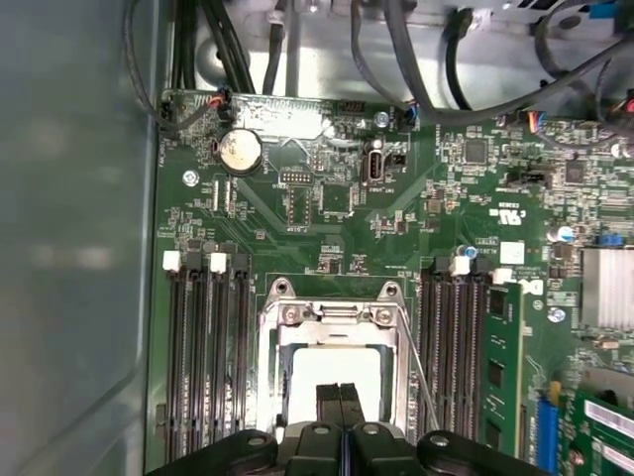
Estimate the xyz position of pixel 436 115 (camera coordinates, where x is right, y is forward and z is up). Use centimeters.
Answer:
(5.7, 18.5, 6.0)

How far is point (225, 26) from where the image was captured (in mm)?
202

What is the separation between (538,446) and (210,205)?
0.212 m

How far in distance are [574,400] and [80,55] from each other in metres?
0.251

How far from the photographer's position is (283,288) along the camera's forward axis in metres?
0.196

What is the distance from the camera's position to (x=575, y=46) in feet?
0.760

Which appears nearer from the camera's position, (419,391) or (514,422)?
(514,422)

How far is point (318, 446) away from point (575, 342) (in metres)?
0.181

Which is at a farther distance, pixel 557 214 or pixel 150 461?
pixel 557 214

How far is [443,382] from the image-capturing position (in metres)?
0.200

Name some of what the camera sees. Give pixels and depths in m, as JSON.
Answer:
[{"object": "cpu", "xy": [335, 368], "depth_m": 0.190}, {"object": "metal-framed socket", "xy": [335, 315], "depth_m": 0.192}]

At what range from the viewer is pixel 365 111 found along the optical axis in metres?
0.200

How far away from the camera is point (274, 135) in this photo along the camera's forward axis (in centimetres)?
19.7

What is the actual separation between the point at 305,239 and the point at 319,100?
0.071 metres

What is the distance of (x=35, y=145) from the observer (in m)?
0.102

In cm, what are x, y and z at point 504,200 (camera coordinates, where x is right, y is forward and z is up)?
(10.1, 20.9, 2.2)

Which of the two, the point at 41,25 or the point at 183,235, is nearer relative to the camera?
the point at 41,25

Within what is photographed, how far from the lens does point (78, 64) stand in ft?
0.399
